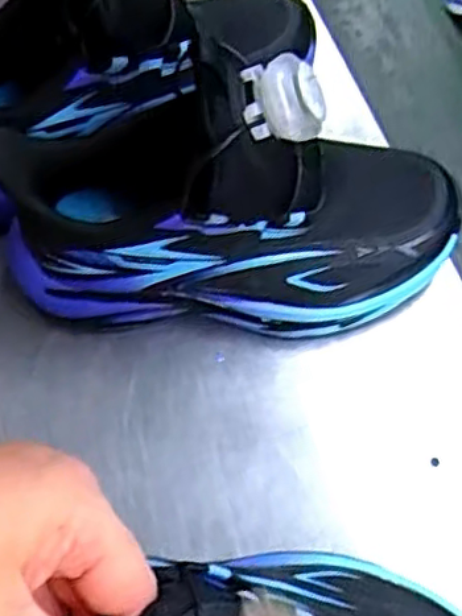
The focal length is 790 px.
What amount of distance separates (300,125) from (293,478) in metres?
0.153

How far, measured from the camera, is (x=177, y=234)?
1.033ft

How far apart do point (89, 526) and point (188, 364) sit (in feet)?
0.524

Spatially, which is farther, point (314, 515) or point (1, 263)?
point (1, 263)

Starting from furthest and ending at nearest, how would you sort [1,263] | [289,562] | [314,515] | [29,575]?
[1,263], [314,515], [289,562], [29,575]

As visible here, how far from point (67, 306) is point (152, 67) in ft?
0.369

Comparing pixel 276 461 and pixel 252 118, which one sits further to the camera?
pixel 276 461

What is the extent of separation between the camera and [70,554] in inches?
8.29

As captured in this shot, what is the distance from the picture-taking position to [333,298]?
352 mm

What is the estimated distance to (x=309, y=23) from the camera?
407mm

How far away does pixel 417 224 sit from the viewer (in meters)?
0.349

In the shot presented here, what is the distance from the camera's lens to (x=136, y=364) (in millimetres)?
369

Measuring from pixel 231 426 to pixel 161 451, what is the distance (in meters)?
0.034

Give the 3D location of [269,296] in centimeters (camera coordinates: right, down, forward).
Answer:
(1.7, -0.5, 34.9)

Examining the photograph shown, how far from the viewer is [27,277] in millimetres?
354

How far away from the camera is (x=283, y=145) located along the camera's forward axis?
29.7 centimetres

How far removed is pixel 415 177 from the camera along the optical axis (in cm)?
35.9

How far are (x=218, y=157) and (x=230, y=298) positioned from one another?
0.295 feet

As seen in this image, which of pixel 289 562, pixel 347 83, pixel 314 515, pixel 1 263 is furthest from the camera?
pixel 347 83

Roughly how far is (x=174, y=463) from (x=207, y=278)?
3.31 inches

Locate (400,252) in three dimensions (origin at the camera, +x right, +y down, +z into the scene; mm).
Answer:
(74, -24, 349)

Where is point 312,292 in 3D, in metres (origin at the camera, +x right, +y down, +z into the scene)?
(0.036, -0.007, 0.350)

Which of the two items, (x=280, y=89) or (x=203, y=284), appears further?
(x=203, y=284)
